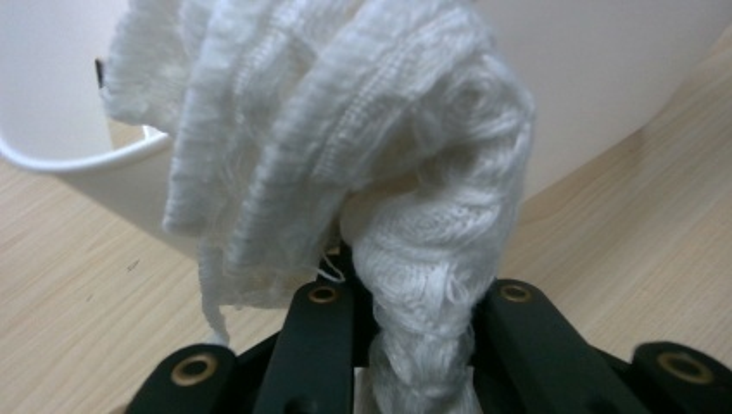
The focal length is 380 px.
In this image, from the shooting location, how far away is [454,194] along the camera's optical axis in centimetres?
6.6

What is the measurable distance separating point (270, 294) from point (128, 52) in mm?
59

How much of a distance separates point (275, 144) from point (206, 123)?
13 millimetres

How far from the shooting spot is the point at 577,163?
20.5cm

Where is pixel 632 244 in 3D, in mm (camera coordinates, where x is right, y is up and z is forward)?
(133, -18, 186)

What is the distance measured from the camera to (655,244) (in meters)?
0.184

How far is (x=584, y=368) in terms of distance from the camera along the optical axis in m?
0.054

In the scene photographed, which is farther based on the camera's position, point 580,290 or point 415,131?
point 580,290

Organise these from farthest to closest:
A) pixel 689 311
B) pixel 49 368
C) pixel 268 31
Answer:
pixel 49 368
pixel 689 311
pixel 268 31

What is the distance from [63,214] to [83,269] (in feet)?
0.203

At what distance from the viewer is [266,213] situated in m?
0.070

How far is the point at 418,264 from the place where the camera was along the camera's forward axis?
69 millimetres

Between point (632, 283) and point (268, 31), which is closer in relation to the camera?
point (268, 31)

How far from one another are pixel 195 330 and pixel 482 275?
7.68 inches

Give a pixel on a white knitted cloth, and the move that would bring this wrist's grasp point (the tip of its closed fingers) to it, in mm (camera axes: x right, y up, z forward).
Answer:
[346,130], offset (-13, 20, -54)

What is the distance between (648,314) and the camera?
0.170m

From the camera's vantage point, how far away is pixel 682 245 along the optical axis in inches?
7.11

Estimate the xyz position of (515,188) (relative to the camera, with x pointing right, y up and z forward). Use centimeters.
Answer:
(2.6, 0.3, 6.6)
